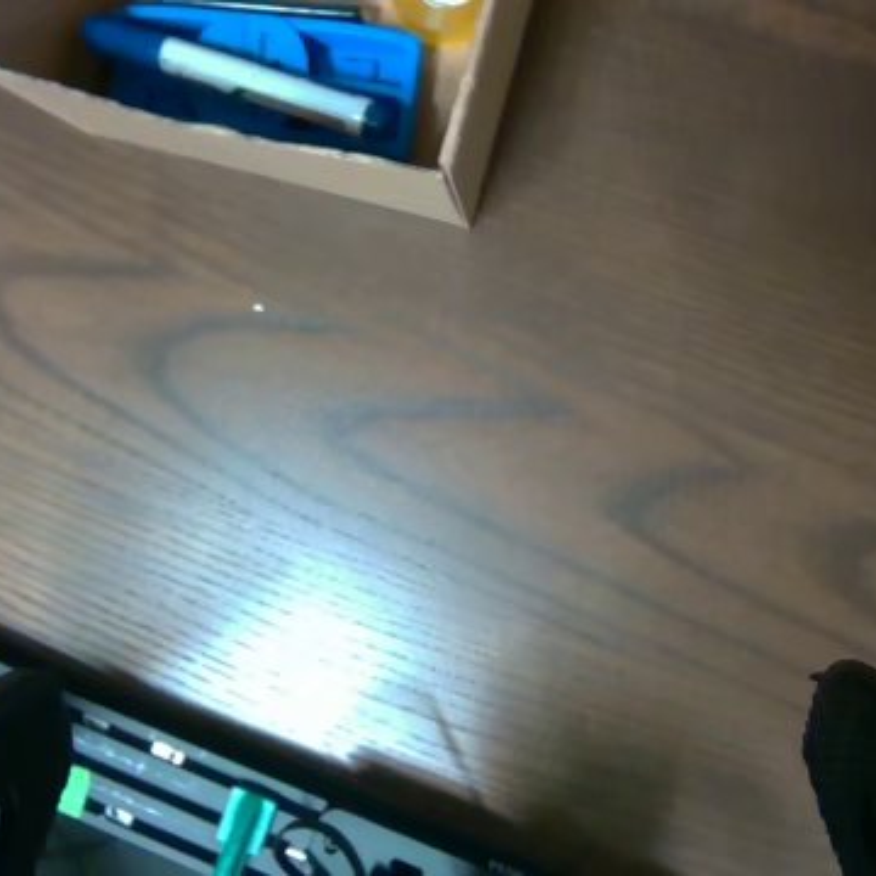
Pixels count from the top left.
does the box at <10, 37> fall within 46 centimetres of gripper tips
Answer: yes
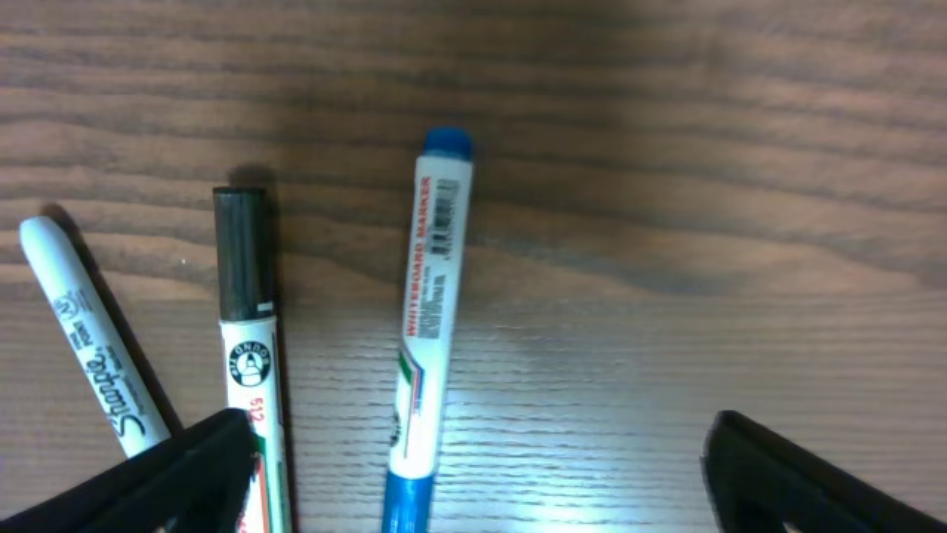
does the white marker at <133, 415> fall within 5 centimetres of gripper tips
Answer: no
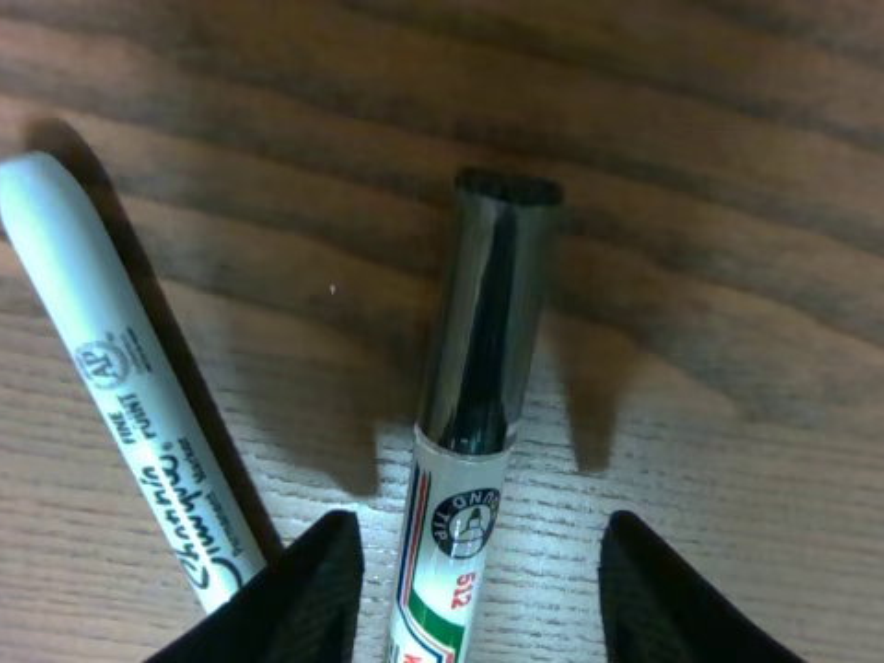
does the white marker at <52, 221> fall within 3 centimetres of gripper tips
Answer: no
